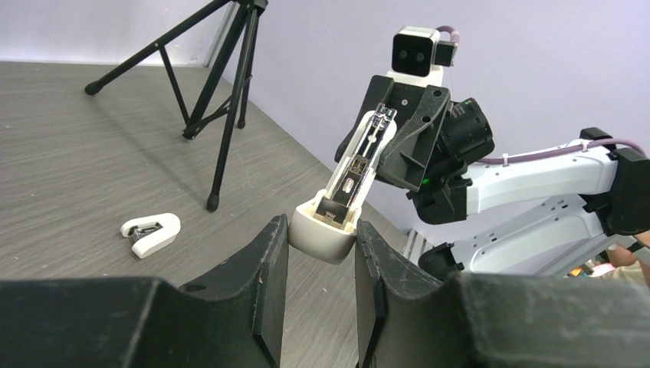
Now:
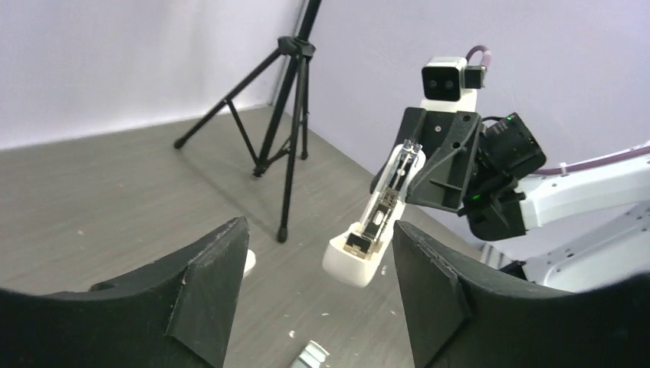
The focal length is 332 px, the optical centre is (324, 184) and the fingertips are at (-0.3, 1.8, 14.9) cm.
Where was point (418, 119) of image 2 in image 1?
[385, 88]
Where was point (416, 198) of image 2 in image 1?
[387, 168]
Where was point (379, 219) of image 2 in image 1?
[349, 187]
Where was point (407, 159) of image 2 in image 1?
[379, 125]
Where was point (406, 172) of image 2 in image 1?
[378, 139]
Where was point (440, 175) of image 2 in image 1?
[407, 149]
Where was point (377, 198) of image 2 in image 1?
[346, 165]
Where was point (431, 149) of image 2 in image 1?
[399, 120]
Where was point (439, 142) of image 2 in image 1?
[408, 115]
